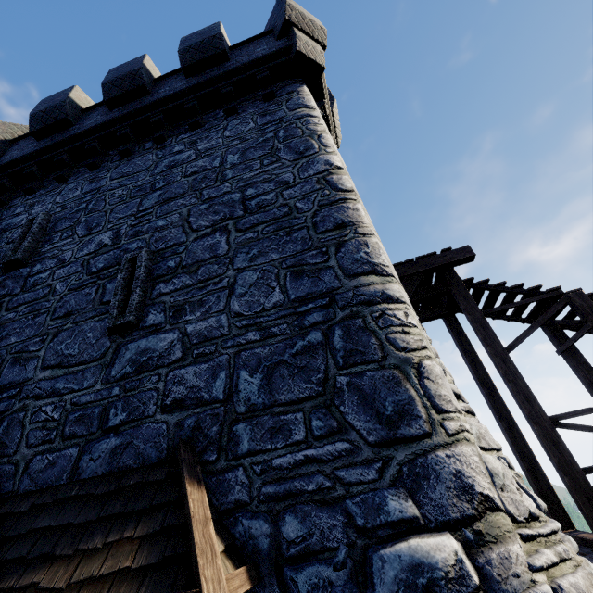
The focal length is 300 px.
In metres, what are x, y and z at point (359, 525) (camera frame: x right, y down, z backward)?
(0.52, 1.88, -2.43)

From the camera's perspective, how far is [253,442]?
305 centimetres

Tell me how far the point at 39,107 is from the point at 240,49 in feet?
21.3

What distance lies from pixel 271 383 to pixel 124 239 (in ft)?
14.4

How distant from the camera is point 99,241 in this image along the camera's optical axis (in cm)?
595

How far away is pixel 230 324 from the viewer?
12.9 ft

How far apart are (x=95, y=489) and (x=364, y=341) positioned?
128 inches

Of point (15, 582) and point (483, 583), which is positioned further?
point (15, 582)

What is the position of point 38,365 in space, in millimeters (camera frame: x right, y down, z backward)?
(-3927, 1050, -4512)

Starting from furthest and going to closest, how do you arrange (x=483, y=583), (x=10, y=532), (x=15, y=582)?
(x=10, y=532)
(x=15, y=582)
(x=483, y=583)

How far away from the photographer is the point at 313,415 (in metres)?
3.03

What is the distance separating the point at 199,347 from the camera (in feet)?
12.7

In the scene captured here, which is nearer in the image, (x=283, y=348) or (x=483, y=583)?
(x=483, y=583)

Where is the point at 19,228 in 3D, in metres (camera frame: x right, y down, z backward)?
(-6.78, -1.67, -7.27)

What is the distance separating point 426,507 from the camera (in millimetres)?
2410

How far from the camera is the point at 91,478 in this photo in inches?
130

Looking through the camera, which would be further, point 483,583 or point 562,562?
point 562,562

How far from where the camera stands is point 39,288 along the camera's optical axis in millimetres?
5625

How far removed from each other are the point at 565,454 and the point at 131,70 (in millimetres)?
14068

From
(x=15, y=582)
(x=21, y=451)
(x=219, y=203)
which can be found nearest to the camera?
(x=15, y=582)

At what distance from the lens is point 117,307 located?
180 inches

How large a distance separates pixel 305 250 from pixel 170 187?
3848mm

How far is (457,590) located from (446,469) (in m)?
0.75
